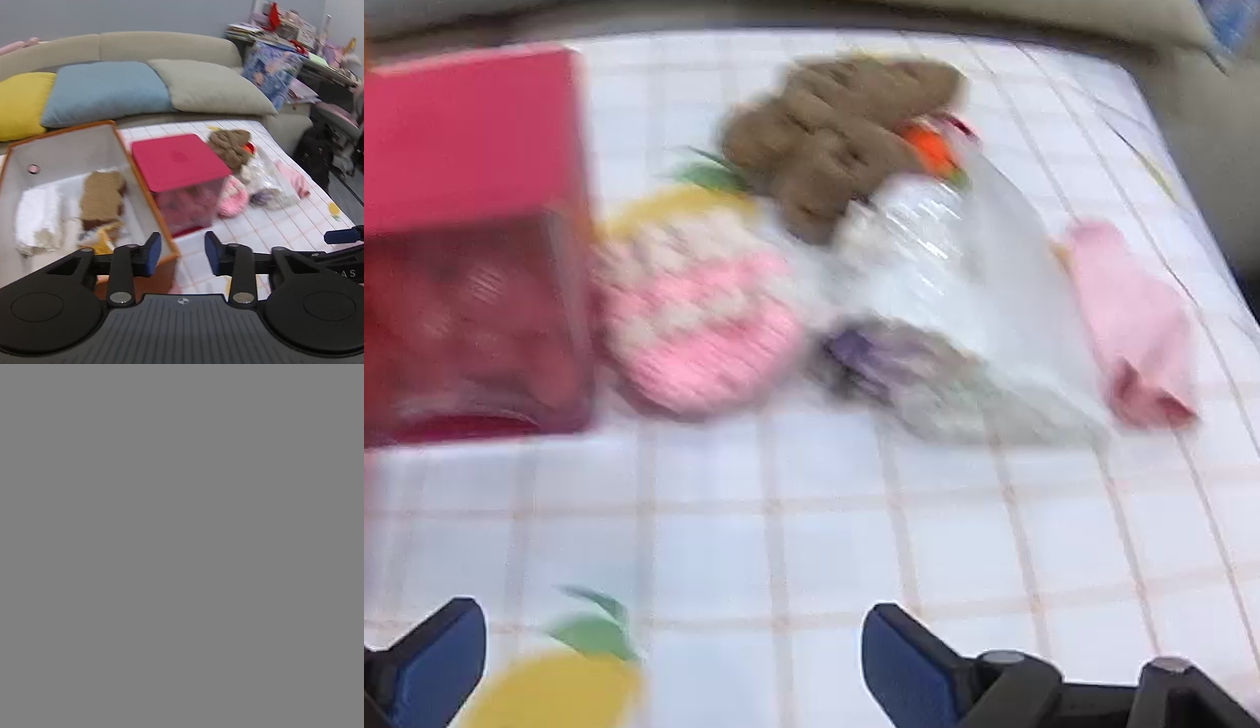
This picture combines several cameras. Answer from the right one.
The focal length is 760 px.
What distance separates the spot at pixel 1010,544 from the camera in inches? Return JSON.
Answer:
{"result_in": 11.4}
From the pink lidded container located at 428,245, how far is the pink cloth located at 1135,322 in inches? Return JSON.
Answer:
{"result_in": 12.5}
Which is farther from the spot the photo was taken from, the pink lidded container located at 428,245 or the spot at pixel 601,141? Return JSON.
Answer:
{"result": "spot at pixel 601,141"}
How far is the pink cloth located at 1135,322 from where the picture was taken in inches? Return JSON.
Answer:
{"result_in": 14.3}
What's the camera's distance to the spot at pixel 848,103 in inches? Return JSON.
Answer:
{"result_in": 15.3}
Report the depth value at the spot at pixel 1220,552. Give it in inches. Return JSON.
Answer:
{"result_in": 11.6}
Work out whether the spot at pixel 920,661 or the spot at pixel 1249,64 is the more distant one. Return JSON.
Answer:
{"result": "spot at pixel 1249,64"}
